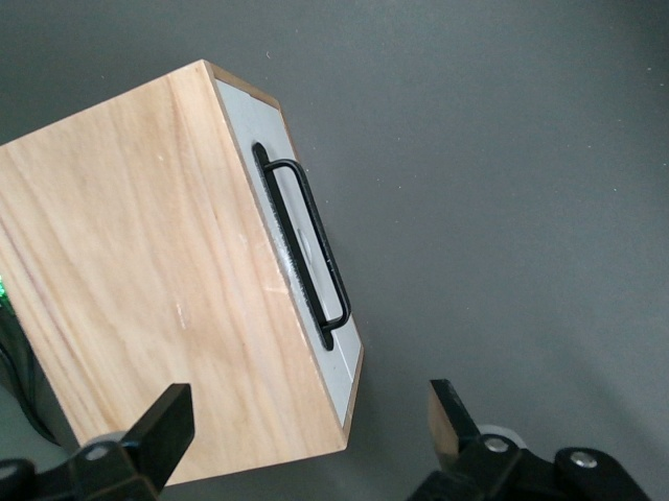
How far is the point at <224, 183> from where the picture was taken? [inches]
12.6
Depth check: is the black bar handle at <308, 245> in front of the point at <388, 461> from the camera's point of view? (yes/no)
Yes.
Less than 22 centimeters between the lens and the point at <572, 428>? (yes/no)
No.
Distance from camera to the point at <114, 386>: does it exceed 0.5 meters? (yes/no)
No.
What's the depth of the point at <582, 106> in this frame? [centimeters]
46.4
